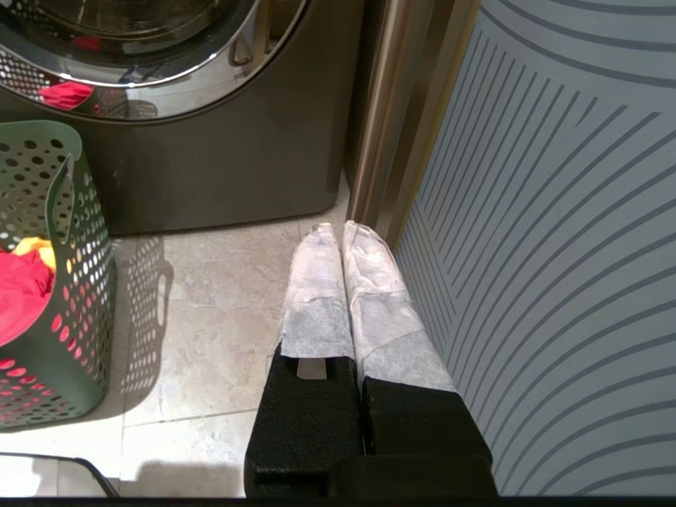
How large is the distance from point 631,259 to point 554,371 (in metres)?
0.081

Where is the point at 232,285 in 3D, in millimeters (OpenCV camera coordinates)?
(-202, 60, 847)

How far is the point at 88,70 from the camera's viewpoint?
59.1 centimetres

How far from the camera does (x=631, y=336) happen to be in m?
0.214

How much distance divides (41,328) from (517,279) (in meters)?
0.472

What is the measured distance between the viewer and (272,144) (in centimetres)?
76.7

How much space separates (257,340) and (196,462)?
21.8cm

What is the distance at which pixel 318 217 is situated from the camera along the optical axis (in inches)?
37.79

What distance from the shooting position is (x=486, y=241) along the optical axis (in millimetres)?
307

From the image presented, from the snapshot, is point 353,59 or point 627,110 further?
point 353,59

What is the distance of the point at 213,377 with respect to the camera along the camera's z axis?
736 mm

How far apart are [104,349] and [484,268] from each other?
60.8 cm

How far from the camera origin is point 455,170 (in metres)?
0.339

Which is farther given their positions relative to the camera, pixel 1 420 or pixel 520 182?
pixel 1 420

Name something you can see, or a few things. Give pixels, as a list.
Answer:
- striped glass panel [588, 246]

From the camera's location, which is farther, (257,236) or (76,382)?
(257,236)

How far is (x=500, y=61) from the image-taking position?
27.3cm

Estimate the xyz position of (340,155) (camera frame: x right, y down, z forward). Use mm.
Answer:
(3, -185, 851)
